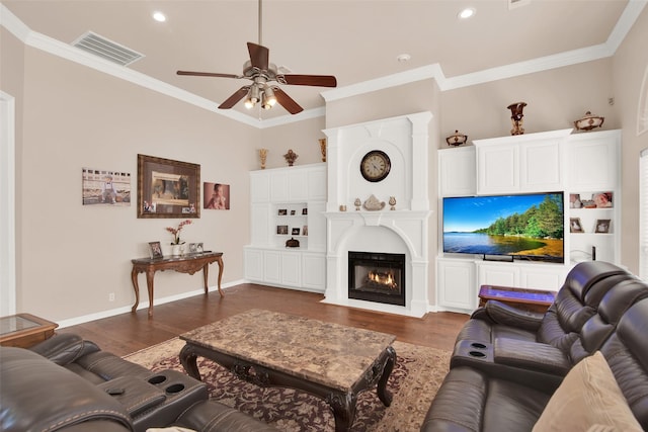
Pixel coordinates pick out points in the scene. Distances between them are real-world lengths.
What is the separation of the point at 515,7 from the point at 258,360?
13.7 ft

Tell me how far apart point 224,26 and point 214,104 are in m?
2.49

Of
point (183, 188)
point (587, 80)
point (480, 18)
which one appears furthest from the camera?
point (183, 188)

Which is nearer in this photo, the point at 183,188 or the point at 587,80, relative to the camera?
the point at 587,80

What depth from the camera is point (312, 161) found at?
627cm

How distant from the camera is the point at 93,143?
4168 millimetres

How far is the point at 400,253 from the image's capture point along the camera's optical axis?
471cm

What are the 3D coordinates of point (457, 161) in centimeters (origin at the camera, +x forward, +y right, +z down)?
(465, 204, -84)

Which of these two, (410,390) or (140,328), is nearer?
(410,390)

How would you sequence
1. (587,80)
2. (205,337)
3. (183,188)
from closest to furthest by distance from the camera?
(205,337)
(587,80)
(183,188)

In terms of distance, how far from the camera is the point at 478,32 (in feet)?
11.9

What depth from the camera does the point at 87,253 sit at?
410 cm

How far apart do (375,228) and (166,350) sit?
3299 millimetres

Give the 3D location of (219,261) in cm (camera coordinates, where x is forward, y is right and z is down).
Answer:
(548, -190, 82)

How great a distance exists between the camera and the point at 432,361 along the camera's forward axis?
9.70ft

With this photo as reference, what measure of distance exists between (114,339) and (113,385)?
2.66 metres

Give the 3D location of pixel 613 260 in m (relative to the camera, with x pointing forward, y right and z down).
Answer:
(3.84, 3.67, 0.57)

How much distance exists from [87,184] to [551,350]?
5.27 metres

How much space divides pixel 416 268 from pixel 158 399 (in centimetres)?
380

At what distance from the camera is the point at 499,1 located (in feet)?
10.3

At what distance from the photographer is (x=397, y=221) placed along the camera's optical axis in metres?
4.61

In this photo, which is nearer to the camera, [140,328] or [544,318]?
[544,318]

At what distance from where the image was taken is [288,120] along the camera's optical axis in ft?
21.3
